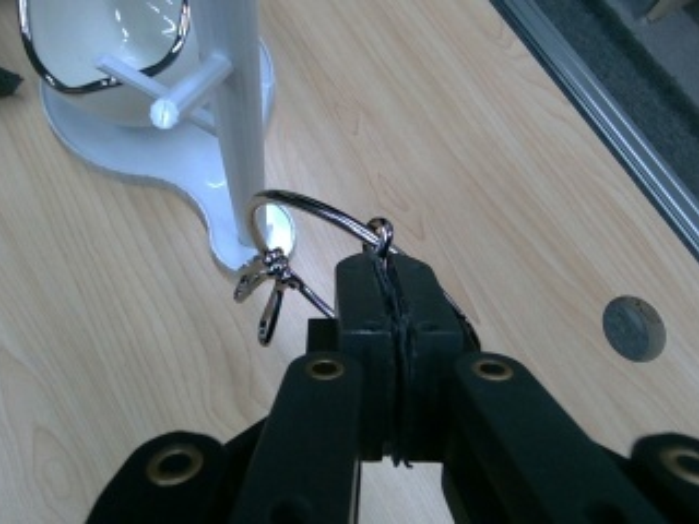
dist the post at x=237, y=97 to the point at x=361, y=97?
About 0.234 metres

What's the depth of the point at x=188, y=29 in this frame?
About 0.260 metres

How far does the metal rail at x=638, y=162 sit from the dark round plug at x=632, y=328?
About 1.015 metres

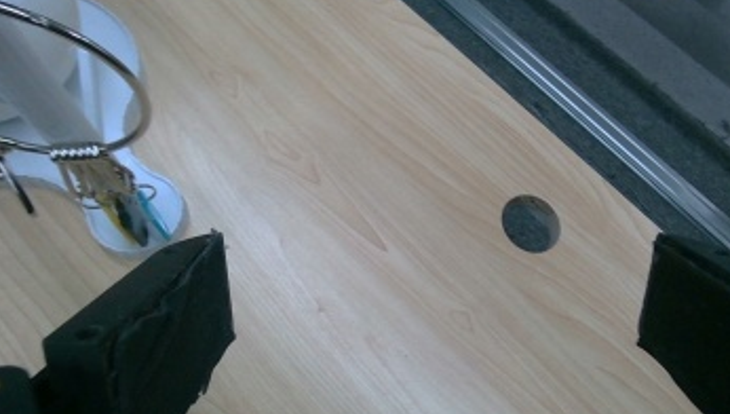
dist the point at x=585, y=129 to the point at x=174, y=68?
About 1.122 metres

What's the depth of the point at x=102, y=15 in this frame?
About 0.379 metres

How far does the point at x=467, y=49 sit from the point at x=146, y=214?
About 1.141 metres

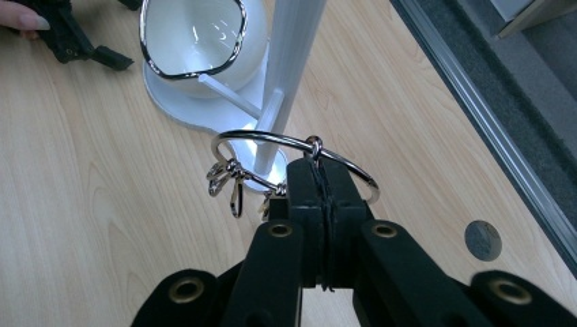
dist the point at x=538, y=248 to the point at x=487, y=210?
About 0.076 metres

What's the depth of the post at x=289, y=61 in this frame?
About 0.141 metres

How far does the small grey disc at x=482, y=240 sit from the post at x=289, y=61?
About 0.361 metres

